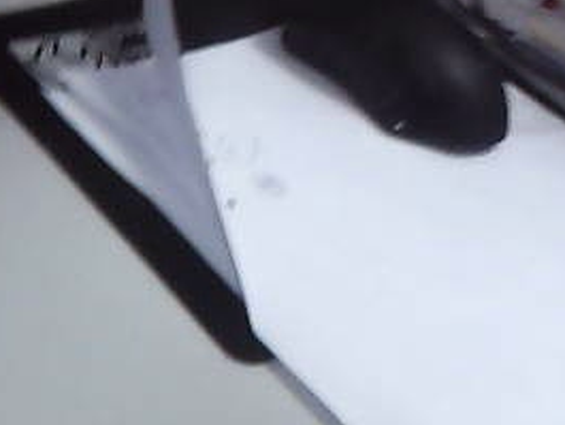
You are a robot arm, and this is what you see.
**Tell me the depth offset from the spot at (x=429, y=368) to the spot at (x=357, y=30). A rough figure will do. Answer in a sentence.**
It's 5 inches deeper.

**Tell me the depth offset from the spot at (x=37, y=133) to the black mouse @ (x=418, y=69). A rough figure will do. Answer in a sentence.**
It's 2 inches deeper.

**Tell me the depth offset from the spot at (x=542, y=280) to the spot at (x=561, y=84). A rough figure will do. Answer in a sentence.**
It's 5 inches deeper.

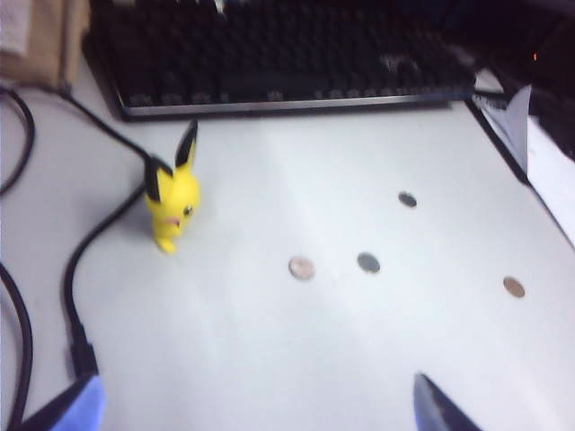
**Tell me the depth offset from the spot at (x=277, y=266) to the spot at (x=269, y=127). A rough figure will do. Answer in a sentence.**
It's 4 inches deeper.

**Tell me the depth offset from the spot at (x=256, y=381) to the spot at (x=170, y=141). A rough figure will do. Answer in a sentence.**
It's 4 inches deeper.

